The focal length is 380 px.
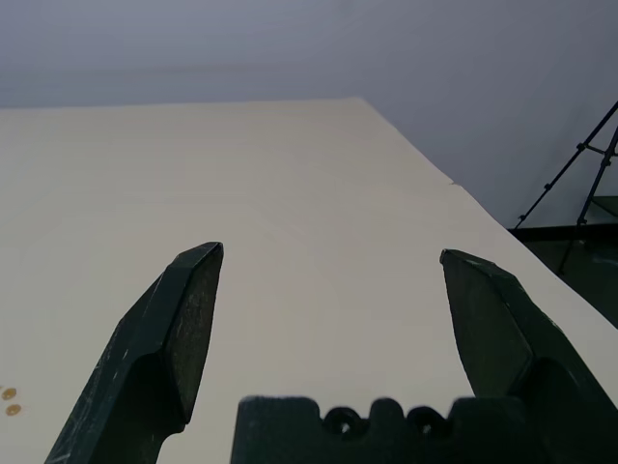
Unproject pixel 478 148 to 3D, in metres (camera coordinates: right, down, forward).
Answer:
(0.578, -0.275, 1.251)

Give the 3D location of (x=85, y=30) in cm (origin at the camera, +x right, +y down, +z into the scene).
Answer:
(-50.2, -46.2, 86.5)

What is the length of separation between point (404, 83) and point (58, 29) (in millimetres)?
879

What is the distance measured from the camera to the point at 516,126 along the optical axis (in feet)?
4.06

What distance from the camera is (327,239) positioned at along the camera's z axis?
36.5 centimetres

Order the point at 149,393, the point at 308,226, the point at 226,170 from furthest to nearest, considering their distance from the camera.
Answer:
the point at 226,170
the point at 308,226
the point at 149,393

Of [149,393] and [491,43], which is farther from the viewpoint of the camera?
[491,43]

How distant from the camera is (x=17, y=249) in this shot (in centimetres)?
38.7

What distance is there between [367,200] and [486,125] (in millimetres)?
987

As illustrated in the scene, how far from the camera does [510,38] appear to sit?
3.555 ft

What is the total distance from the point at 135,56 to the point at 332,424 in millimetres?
1044

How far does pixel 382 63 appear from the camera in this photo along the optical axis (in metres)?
1.05

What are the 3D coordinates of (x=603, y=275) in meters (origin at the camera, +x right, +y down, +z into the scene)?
(1.149, 0.167, 1.438)

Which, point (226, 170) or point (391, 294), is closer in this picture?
point (391, 294)

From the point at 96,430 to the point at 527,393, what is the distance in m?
0.08

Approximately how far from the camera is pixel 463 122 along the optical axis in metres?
1.19

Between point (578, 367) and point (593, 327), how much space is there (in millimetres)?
229

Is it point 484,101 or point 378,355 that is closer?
point 378,355

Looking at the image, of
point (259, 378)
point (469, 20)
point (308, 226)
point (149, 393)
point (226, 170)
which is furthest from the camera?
point (469, 20)

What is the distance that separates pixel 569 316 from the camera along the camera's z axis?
0.26 metres

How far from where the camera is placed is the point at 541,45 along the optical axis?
3.650 ft

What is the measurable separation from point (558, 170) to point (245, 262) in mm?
1437

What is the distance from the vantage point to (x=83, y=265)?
356 mm
